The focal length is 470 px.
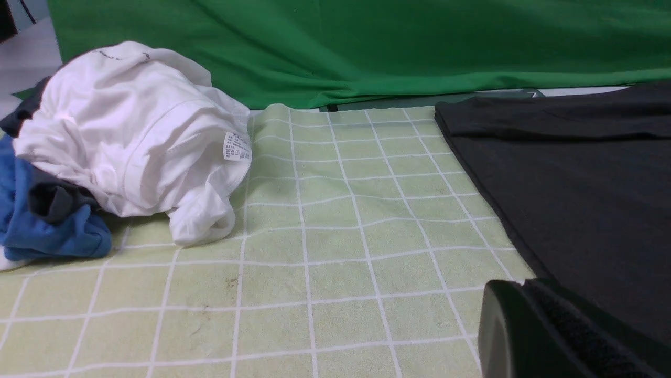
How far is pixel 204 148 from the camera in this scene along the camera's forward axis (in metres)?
0.363

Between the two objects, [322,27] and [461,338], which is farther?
[322,27]

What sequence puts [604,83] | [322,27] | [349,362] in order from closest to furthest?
[349,362] < [322,27] < [604,83]

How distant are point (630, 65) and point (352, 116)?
0.418m

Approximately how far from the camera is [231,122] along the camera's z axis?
1.294ft

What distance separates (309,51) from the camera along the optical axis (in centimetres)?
59.9

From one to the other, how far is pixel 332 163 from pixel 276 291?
0.185m

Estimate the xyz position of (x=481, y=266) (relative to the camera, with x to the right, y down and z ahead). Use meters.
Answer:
(0.105, 0.053, 0.348)

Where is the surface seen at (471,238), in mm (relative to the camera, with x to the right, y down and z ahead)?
(106, 35, 375)

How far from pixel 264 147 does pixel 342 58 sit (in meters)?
0.194

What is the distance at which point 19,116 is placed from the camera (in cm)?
39.5

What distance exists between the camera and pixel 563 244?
1.194ft

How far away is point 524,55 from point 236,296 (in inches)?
20.66

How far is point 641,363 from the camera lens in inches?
3.00

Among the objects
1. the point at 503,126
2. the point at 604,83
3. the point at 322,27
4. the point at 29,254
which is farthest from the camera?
the point at 604,83

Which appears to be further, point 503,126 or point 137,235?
point 503,126

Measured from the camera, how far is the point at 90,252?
0.344m

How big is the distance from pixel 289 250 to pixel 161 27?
1.200 ft

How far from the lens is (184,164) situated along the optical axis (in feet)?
1.165

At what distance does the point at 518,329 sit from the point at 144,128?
0.327 meters

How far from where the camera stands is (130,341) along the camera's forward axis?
289mm

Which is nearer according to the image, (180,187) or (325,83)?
(180,187)

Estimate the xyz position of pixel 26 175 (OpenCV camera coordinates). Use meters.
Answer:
(-0.217, -0.013, 0.333)
